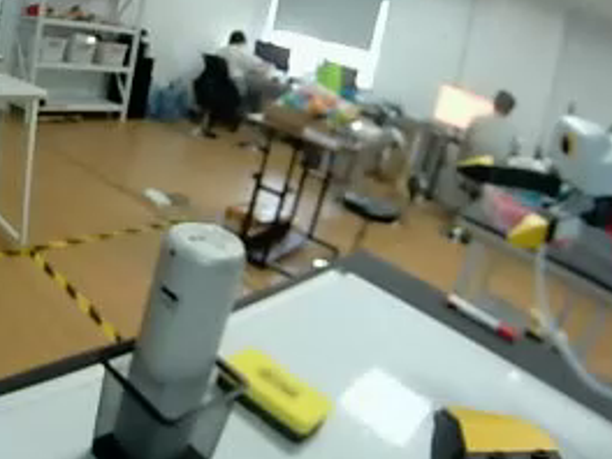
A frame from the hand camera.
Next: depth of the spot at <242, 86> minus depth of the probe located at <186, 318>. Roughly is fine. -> ~476 cm
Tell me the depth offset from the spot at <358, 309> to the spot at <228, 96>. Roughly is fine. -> ~433 cm
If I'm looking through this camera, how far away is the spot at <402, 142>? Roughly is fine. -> ~366 cm
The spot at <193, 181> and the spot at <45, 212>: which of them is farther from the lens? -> The spot at <193, 181>
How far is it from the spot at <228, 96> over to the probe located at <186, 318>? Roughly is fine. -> ~503 cm
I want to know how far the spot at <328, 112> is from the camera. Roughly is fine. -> ~237 cm
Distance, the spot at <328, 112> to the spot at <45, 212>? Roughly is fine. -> ~157 cm
